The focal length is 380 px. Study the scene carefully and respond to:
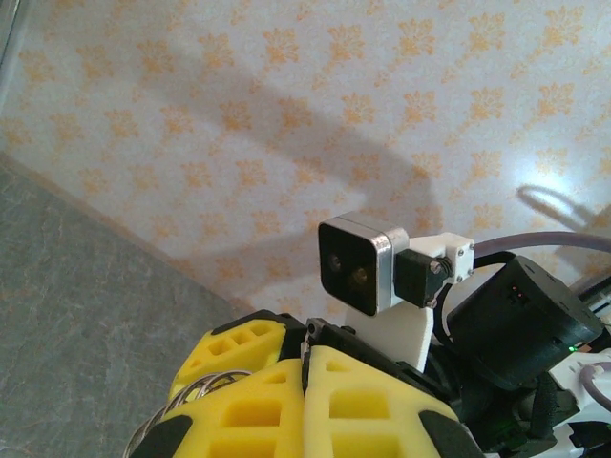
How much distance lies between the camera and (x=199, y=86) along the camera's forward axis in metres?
0.566

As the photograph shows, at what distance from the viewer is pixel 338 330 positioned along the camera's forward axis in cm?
20.1

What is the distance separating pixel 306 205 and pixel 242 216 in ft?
0.378

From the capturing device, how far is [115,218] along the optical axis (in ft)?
2.252

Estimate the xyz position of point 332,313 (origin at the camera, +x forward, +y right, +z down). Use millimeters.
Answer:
(748, 63, 166)

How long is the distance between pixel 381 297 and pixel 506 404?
0.459 ft

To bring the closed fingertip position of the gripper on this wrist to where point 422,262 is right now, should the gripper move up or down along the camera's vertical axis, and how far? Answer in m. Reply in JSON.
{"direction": "up", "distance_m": 0.020}

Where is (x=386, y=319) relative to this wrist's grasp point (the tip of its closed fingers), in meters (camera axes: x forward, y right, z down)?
(0.102, 0.043, 0.012)

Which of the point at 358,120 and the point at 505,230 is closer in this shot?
the point at 358,120

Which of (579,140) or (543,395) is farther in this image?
(579,140)

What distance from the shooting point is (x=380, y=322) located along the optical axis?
198 millimetres

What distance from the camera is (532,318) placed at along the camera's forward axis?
197 mm

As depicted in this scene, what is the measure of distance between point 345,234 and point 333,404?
0.113m

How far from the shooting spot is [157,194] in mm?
656

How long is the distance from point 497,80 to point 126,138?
0.576m

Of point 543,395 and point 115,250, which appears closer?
point 543,395

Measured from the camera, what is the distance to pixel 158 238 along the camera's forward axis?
0.698 meters

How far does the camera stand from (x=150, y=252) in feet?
2.344

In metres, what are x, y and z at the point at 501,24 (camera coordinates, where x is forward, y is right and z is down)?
(0.496, 0.268, -0.274)

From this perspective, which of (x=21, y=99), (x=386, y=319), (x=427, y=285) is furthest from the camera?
(x=21, y=99)

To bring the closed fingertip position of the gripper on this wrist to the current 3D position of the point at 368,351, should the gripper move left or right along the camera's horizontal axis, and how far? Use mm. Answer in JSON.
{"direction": "right", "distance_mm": 32}

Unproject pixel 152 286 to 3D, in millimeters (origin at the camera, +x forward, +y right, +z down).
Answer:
(609, -242, 93)

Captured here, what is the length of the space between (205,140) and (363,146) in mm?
252

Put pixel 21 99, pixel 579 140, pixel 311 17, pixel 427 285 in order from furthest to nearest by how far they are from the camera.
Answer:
pixel 21 99 → pixel 579 140 → pixel 311 17 → pixel 427 285

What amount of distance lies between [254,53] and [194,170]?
21.1 cm

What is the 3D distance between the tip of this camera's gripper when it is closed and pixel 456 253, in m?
0.110

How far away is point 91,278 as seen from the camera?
55.0 centimetres
